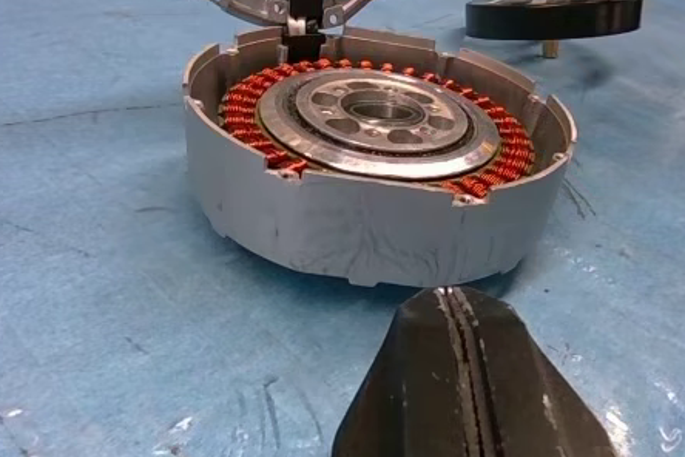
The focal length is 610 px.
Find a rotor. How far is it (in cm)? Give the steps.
Position in the image: (553, 11)
Endpoints: (466, 19), (641, 19)
Span in the image = 641 - 466 = 175 px
Actual span ≈ 7.9 cm
Distance = focal length × actual span / span in the image = 610 × 7.9 / 175 = 27.5 cm
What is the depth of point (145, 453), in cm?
10.0
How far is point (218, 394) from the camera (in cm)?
11.1
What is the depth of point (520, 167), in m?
0.149
